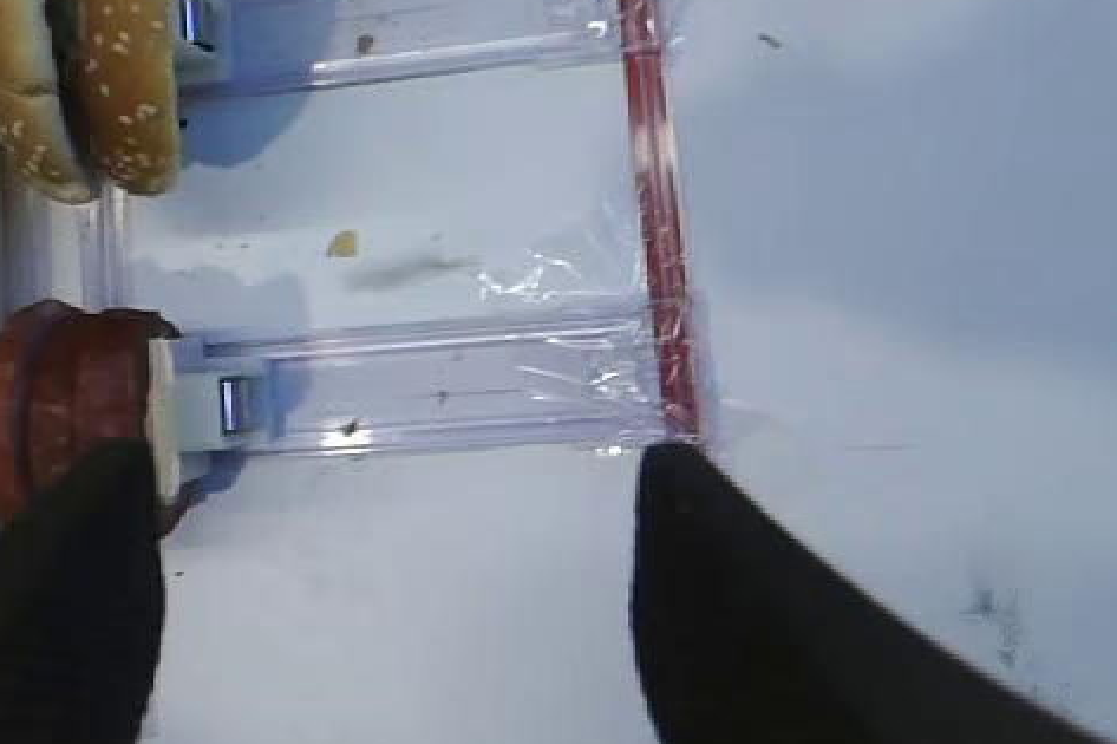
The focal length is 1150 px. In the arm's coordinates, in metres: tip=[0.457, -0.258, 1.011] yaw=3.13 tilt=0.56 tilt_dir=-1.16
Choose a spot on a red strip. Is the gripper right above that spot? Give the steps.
Red strip: pixel (662, 301)
Where the gripper would land: (578, 426)
Gap right in the picture: about 0.024 m
Gap up in the picture: about 0.034 m
Picture right, in the arm's axes = (cos(yaw), sin(yaw)) = (cos(3.13), sin(3.13)) = (-1.000, 0.012)
Picture up, in the arm's axes = (-sin(yaw), cos(yaw)) = (-0.012, -1.000)
Move = gap right * picture right + gap up * picture up = 0.024 * (-1.000, 0.012) + 0.034 * (-0.012, -1.000) = (-0.024, -0.034) m
Target = tip + move = (0.457, -0.258) + (-0.024, -0.034) = (0.433, -0.292) m
Distance to move = sqrt((-0.024)^2 + (-0.034)^2) = 0.042 m
Lined up (within 0.02 m)? 0.042 >= 0.02, so no
